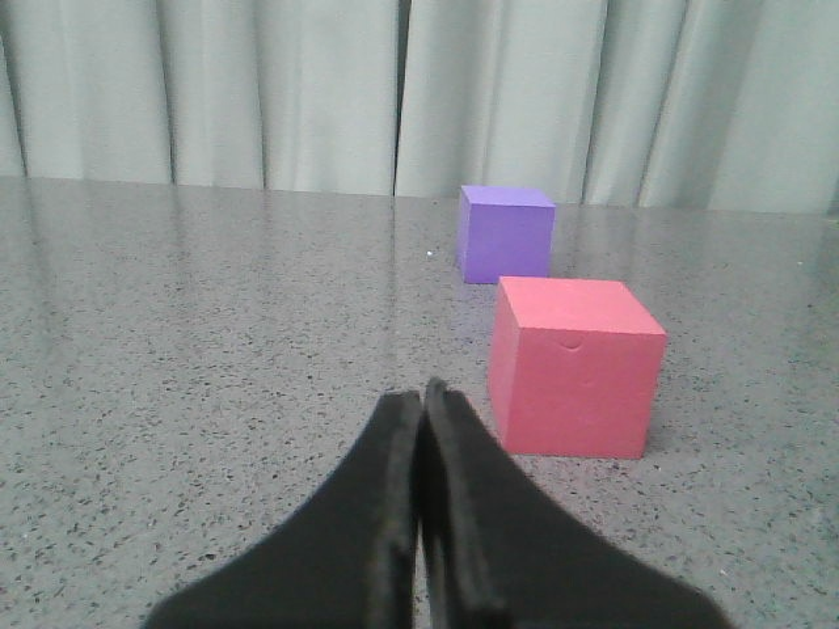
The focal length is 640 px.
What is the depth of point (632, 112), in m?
0.691
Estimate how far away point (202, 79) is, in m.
0.675
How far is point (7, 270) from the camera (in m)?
0.444
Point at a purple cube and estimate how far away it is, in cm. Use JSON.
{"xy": [505, 229], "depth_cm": 45.6}
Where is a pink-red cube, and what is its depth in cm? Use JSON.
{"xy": [578, 346], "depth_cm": 25.7}
